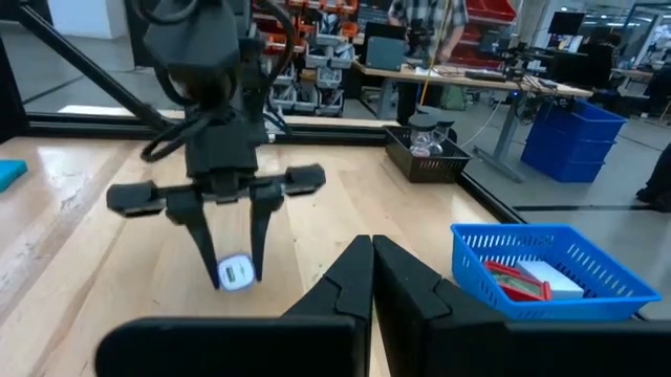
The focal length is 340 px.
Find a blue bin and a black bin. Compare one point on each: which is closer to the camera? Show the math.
Blue bin: pixel (504, 244), depth ≈ 37.4 cm
Black bin: pixel (436, 169), depth ≈ 56.3 cm
Comparison: 37.4 < 56.3
Closer: blue bin
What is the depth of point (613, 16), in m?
4.438
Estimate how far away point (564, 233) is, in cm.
37.9
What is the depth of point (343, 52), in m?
2.152
